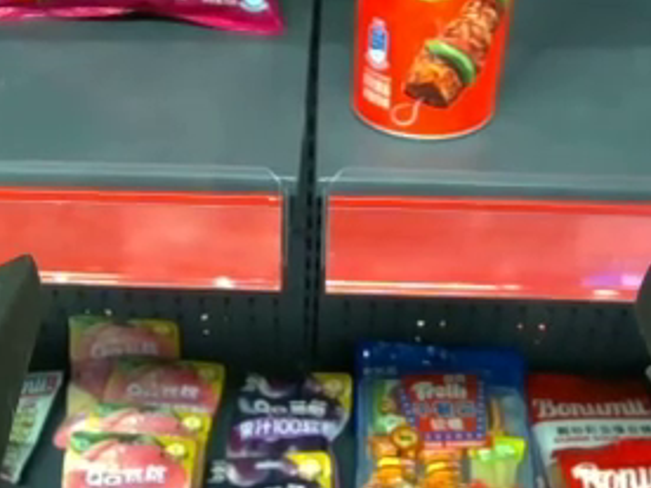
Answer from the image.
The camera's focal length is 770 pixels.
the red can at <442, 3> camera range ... 12 in.
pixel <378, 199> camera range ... 12 in.
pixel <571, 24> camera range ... 18 in.
